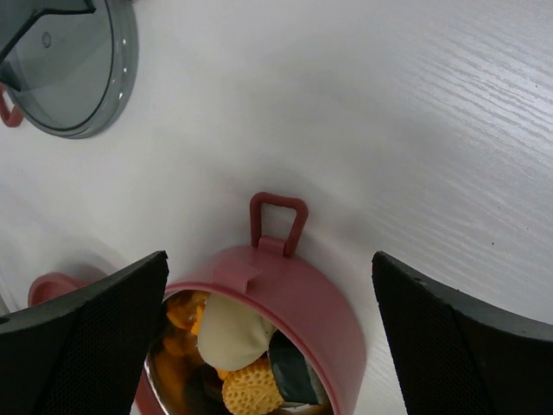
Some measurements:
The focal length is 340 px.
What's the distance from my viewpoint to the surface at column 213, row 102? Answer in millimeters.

The surface at column 213, row 102 sits about 223 mm away.

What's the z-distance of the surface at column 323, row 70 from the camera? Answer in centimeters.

Roughly 19.1 cm.

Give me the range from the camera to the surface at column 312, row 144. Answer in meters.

It's about 0.203 m away.

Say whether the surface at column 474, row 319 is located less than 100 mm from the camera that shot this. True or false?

True.

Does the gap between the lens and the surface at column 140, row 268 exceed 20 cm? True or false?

False.

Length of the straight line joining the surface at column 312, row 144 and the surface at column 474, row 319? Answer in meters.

Just about 0.143 m.

